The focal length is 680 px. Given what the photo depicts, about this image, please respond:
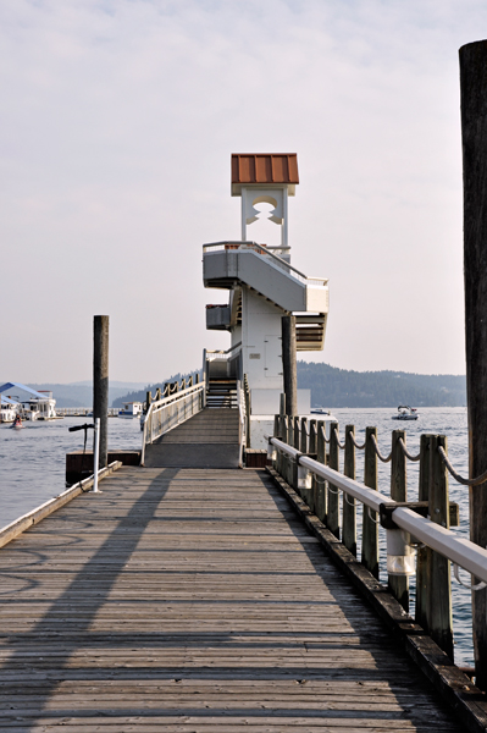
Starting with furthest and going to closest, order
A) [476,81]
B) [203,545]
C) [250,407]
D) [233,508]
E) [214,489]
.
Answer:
[250,407], [214,489], [233,508], [203,545], [476,81]

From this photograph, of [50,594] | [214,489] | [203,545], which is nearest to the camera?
[50,594]

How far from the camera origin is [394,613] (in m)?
5.17

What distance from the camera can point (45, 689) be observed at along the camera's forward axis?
4000mm

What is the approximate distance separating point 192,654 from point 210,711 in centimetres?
90

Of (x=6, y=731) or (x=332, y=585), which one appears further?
(x=332, y=585)

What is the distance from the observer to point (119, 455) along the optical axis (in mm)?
18188

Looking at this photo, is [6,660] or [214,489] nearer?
[6,660]

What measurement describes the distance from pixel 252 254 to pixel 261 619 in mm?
30546

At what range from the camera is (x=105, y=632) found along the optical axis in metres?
5.04

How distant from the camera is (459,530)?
20.9 metres

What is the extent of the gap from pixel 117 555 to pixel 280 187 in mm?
34082

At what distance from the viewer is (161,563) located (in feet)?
23.7

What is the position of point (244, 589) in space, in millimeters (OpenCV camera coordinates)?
(11, 2040, 6238)

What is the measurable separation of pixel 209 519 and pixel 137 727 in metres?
6.30

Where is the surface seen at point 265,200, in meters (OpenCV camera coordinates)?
(1.29, -9.71, 39.97)

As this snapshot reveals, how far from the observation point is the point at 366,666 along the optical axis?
441 centimetres

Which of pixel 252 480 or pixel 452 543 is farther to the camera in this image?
pixel 252 480

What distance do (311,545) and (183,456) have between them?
34.0 ft

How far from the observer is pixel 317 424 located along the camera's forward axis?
10156 millimetres

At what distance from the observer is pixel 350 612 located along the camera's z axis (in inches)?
220

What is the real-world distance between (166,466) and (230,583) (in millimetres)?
11532

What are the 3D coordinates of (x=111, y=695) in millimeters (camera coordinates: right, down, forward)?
(-756, 1887, 3906)
